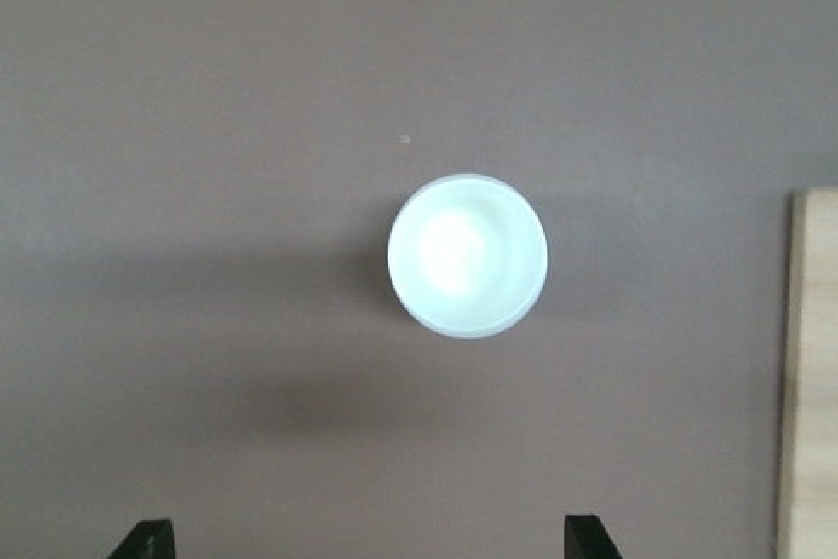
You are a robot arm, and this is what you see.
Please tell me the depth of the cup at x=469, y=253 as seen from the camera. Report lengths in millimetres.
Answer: 384 mm
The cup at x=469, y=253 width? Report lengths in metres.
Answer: 0.086 m
